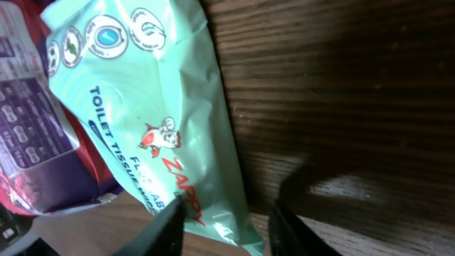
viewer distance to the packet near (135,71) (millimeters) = 84
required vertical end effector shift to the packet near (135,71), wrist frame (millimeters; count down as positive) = -55
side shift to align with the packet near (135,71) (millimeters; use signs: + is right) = -33
